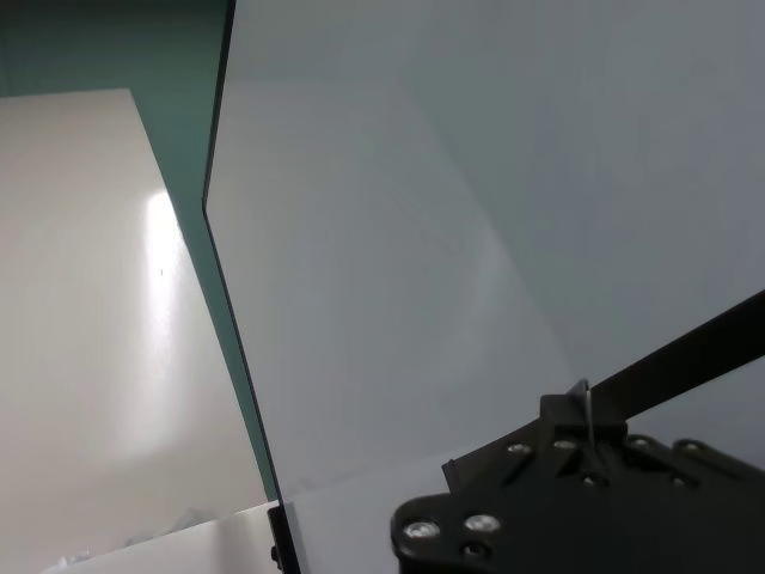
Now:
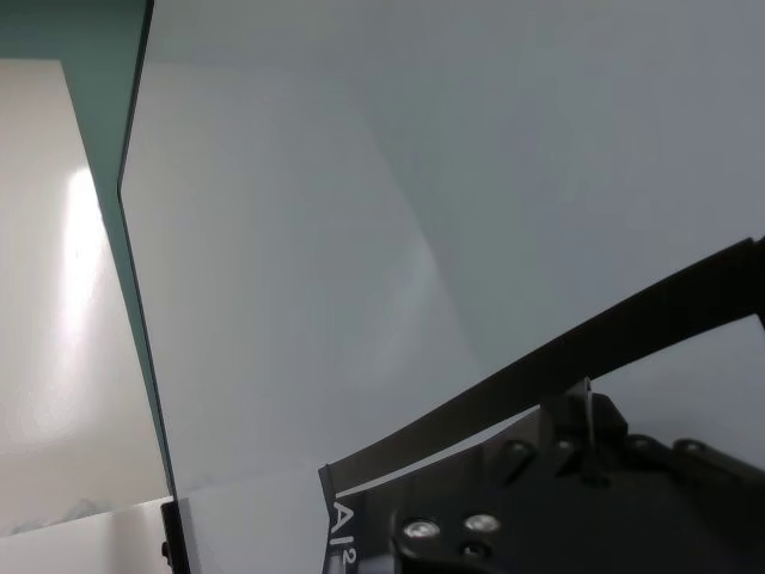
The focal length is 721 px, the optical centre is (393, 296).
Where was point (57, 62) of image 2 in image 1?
[127, 90]
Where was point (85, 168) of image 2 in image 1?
[162, 190]
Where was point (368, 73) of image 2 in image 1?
[480, 67]
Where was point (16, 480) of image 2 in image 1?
[122, 494]
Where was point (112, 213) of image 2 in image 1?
[190, 231]
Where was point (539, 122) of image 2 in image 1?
[687, 97]
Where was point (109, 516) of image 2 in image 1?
[215, 524]
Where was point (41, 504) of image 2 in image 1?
[148, 515]
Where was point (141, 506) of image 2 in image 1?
[246, 512]
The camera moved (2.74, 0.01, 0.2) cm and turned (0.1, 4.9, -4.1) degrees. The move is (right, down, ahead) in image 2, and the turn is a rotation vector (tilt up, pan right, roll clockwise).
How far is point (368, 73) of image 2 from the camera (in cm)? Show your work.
Same point in image 1: (480, 67)
Lens distortion: small
Without the rotation = (480, 67) rotated by (-0.1, -4.9, 4.1) degrees = (434, 75)
Disparity in x = 434 − 368 = 66 px
Pixels from centre = 434 − 393 = 41 px
Depth = (focal length × move right − pixels from centre × move ahead) ÷ disparity = (721 × 2.74 − 41 × 0.2) ÷ 66 = (1975.54 − 8.2) ÷ 66 = 1967.34 ÷ 66 = 29.8 cm
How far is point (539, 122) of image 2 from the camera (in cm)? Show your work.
Same point in image 1: (687, 97)
Lens distortion: small
Without the rotation = (687, 97) rotated by (-0.1, -4.9, 4.1) degrees = (630, 123)
Disparity in x = 630 − 539 = 91 px
Pixels from centre = 630 − 393 = 237 px
Depth = (focal length × move right − pixels from centre × move ahead) ÷ disparity = (721 × 2.74 − 237 × 0.2) ÷ 91 = (1975.54 − 47.4) ÷ 91 = 1928.14 ÷ 91 = 21.2 cm
